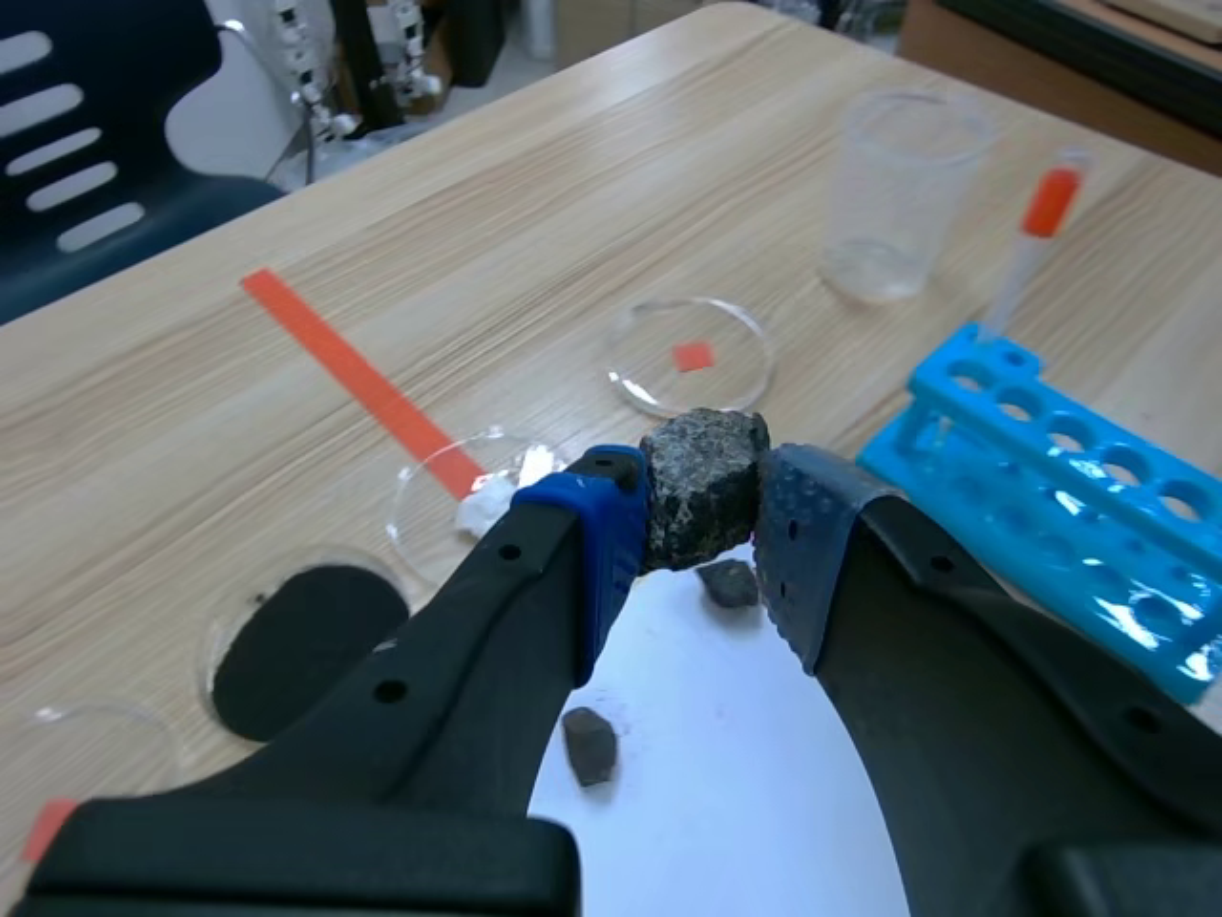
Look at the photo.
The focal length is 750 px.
measured depth of the grey mineral chunk located at (x=732, y=587) (inches): 12.4
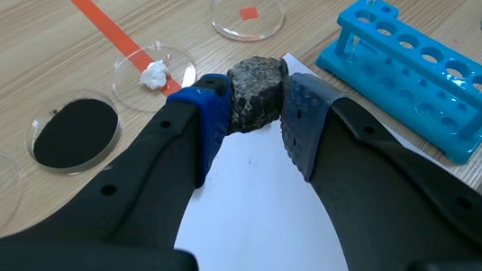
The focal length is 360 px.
measured depth of the rough dark grey mineral located at (x=256, y=79) (inches): 5.7
